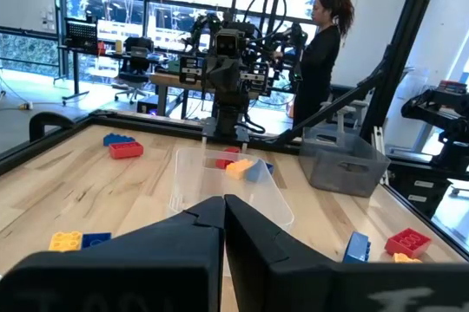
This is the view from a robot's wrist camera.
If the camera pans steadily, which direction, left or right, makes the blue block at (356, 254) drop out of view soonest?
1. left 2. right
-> 1
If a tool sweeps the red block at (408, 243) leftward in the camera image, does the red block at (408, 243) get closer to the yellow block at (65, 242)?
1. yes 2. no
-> 1
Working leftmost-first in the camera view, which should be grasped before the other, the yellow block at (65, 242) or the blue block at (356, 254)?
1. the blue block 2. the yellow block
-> 2
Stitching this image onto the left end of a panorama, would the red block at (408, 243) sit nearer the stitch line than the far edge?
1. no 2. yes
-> 2
